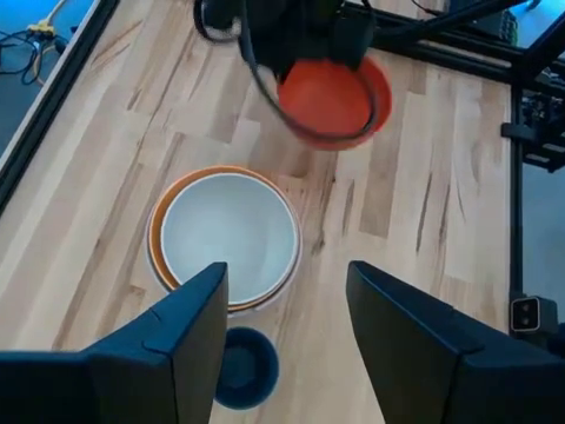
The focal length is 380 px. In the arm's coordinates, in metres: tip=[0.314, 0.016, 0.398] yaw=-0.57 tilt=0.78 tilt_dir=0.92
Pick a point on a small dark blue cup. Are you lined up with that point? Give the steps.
Small dark blue cup: at (247, 378)
Where the gripper would land if lowered vertically: (234, 359)
Gap right in the image ~ 0.013 m
Gap up in the image ~ -0.019 m
Image right, in the arm's axes = (cos(yaw), sin(yaw)) = (cos(-0.57), sin(-0.57)) = (0.842, -0.540)
Image up, in the arm's axes = (-sin(yaw), cos(yaw)) = (0.540, 0.842)
Move = gap right * image right + gap up * image up = 0.013 * (0.842, -0.540) + (-0.019) * (0.540, 0.842) = (0.001, -0.023) m
Goal = tip + move = (0.314, 0.016) + (0.001, -0.023) = (0.315, -0.007) m
Length of the move = sqrt(0.001**2 + (-0.023)**2) = 0.023 m
Lined up (within 0.02 m)? 0.023 >= 0.02, so no
